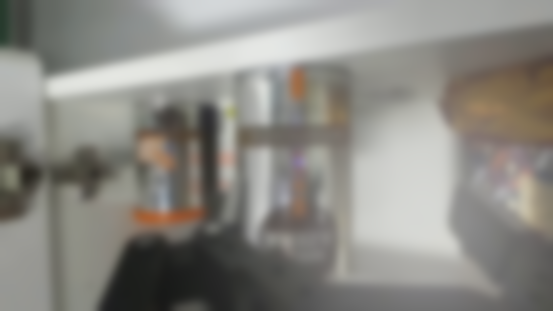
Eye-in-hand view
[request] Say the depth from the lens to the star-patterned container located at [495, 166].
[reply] 31.0 centimetres
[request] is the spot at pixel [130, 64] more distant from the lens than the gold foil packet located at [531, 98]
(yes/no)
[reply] Yes
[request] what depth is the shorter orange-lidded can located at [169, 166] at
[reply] 35.8 centimetres
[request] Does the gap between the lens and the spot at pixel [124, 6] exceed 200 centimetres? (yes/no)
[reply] No
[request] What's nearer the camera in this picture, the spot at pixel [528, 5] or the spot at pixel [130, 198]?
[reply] The spot at pixel [528, 5]
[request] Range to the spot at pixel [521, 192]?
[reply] 30.0 centimetres
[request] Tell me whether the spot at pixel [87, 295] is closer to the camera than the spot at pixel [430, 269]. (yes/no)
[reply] Yes
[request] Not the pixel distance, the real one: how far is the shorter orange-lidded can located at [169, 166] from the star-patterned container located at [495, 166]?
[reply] 28.8 centimetres
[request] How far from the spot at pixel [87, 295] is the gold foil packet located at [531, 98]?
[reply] 38.9 centimetres
